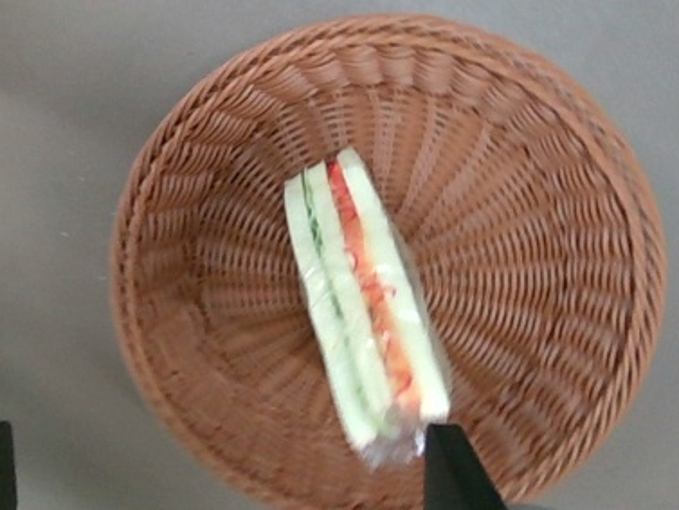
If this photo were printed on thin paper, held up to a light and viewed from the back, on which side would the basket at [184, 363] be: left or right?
right
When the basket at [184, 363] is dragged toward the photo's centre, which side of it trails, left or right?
left
